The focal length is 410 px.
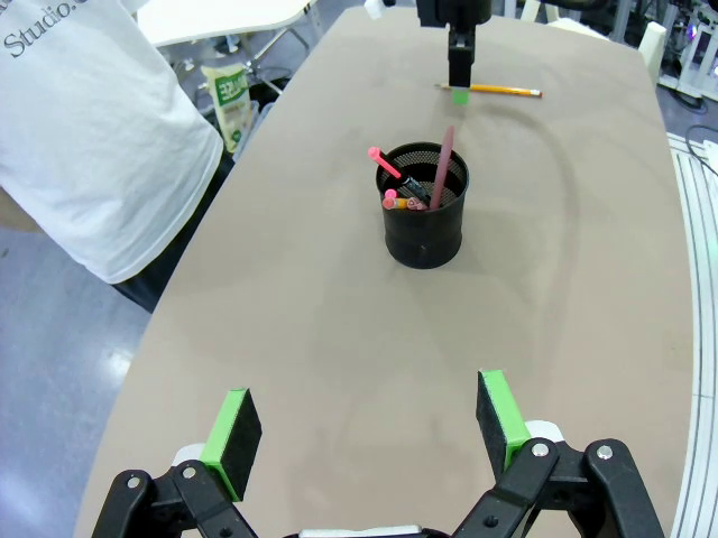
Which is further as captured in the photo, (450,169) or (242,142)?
(242,142)

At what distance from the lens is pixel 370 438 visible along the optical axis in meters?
0.349

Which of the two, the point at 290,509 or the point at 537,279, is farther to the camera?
the point at 537,279

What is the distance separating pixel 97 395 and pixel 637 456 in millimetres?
1820

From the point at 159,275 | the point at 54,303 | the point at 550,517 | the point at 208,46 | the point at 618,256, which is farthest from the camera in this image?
the point at 208,46

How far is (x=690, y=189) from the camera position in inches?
22.03

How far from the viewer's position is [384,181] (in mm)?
373

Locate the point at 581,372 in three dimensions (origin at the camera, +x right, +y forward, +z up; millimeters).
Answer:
(211, 344, -89)

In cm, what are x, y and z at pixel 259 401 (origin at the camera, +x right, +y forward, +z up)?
(-10.0, 37.8, -11.9)

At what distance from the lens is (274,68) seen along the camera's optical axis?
2.113 metres

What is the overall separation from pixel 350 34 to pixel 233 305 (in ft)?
1.792

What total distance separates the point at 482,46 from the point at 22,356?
7.731 ft

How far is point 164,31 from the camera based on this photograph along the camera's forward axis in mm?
850

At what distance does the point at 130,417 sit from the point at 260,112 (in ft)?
5.843

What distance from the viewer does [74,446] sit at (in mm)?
1338

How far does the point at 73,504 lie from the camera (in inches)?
48.04

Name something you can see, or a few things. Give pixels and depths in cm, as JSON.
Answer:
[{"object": "pinkish-red stick", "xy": [445, 163], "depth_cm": 32.3}]

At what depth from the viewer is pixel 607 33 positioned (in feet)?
5.458
